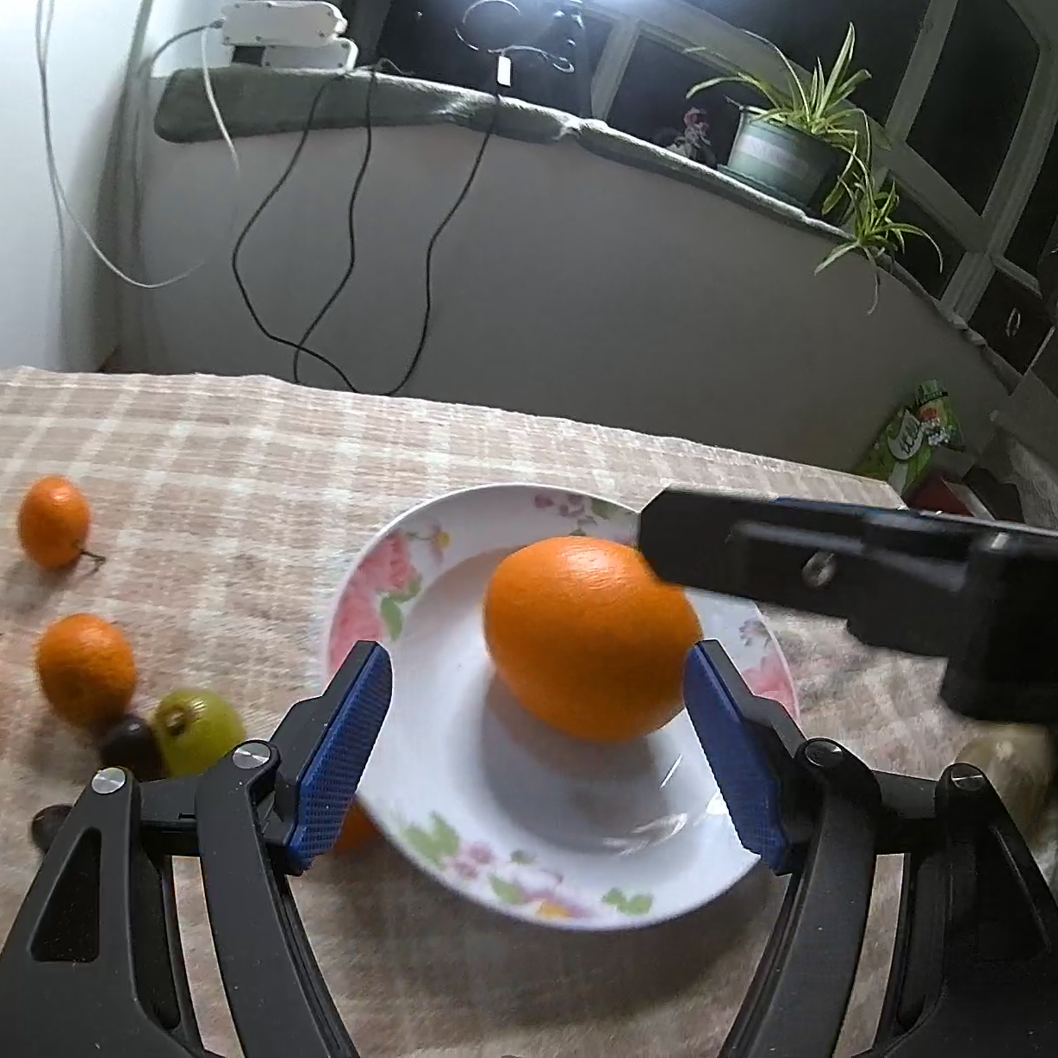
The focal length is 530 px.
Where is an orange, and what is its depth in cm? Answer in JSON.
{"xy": [588, 637], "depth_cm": 14.7}
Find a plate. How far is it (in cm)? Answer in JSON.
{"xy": [410, 541], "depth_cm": 19.5}
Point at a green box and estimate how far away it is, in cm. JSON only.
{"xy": [923, 438], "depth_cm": 73.4}
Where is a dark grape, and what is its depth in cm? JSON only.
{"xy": [133, 749], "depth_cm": 11.6}
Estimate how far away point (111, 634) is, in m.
0.130
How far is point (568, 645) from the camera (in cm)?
14.8
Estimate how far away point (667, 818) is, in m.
0.158
